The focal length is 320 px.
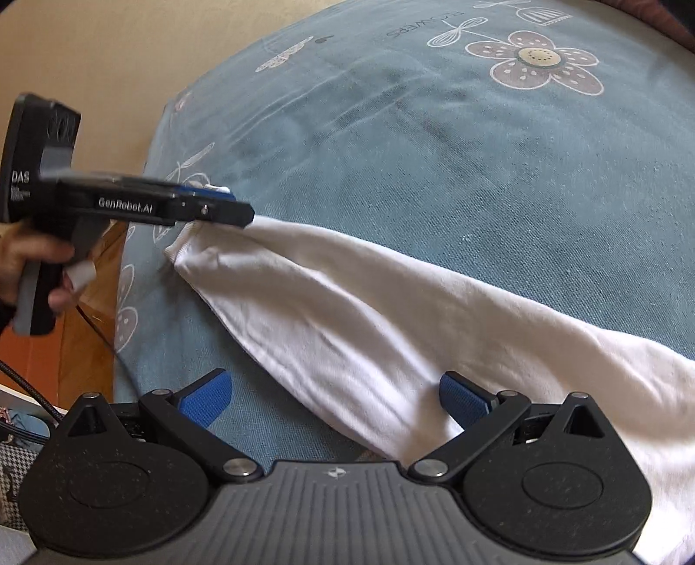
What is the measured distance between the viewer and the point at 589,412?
6.8cm

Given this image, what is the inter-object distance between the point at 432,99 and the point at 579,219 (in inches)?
6.81

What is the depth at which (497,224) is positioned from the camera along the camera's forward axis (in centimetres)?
17.1

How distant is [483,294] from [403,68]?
0.288 m

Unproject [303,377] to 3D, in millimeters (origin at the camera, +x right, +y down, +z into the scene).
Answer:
(-20, 44, 173)

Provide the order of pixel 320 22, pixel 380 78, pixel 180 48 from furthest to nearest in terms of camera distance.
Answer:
pixel 180 48, pixel 320 22, pixel 380 78

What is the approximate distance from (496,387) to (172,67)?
1510 millimetres

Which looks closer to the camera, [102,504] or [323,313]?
[102,504]

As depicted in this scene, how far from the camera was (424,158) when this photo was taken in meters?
0.215

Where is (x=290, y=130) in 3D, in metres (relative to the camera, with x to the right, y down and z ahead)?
(-0.051, -0.175, 0.304)

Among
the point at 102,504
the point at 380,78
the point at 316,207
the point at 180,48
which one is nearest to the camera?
the point at 102,504

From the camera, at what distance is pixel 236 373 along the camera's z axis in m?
0.196

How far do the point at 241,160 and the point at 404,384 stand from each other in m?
0.284

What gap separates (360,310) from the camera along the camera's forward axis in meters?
0.172

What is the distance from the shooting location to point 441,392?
135 millimetres

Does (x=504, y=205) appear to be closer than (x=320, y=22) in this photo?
Yes

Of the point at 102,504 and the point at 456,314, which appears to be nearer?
the point at 102,504

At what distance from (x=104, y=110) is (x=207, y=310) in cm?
144.4

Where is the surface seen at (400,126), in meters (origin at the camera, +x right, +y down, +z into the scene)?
(0.051, -0.144, 0.242)

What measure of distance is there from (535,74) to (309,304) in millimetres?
305

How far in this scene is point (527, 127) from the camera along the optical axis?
0.192 meters

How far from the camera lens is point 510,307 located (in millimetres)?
134

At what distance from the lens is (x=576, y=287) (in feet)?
0.448
